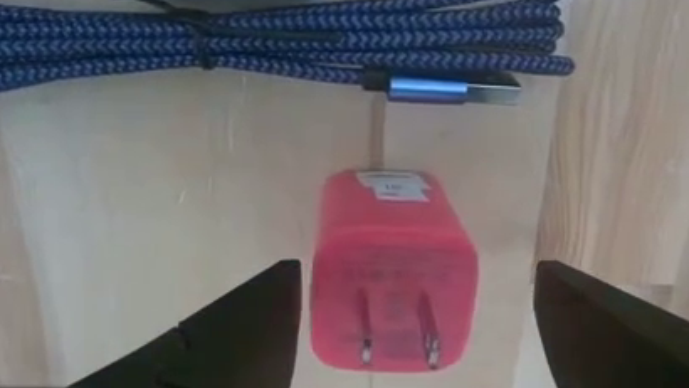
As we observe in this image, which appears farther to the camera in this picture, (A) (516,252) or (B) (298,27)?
(A) (516,252)

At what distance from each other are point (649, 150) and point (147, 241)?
137mm

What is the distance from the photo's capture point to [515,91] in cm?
11.6

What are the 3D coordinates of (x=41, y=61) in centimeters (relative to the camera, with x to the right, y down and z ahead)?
(-6.4, -2.8, 11.7)

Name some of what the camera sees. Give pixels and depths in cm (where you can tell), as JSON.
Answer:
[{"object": "small pink-red plug block", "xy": [395, 276], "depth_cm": 10.9}, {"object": "dark blue braided cable", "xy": [200, 41]}]

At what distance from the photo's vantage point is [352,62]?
0.114 m

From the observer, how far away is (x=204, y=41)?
0.374 ft

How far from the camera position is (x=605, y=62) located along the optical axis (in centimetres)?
13.3

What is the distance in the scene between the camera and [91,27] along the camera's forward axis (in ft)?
0.378

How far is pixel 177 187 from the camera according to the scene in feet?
0.473

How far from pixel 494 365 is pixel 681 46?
10.3 centimetres

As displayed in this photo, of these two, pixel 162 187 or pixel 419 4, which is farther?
pixel 162 187

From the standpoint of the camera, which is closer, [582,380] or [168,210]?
[582,380]

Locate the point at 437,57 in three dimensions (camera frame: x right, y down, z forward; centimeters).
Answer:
(1.9, -2.8, 11.0)

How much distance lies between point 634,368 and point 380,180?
0.246 ft

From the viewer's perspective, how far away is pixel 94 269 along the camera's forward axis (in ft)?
0.501

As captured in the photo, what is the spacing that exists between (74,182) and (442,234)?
0.318 feet

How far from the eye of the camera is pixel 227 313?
79 millimetres
